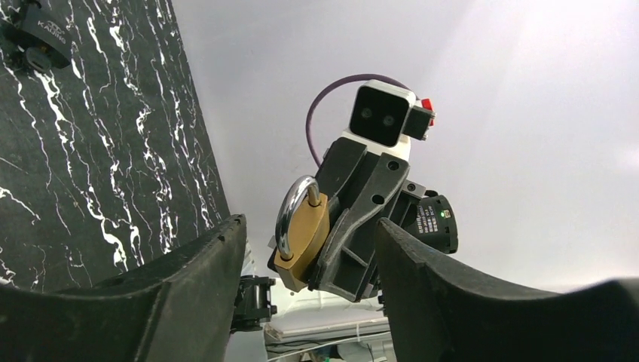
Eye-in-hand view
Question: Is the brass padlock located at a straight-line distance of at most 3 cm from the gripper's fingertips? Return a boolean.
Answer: True

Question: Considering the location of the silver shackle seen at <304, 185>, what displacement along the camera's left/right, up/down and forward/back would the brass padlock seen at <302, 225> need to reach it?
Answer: 0.1 cm to the right; 1.7 cm up; 0.6 cm back.

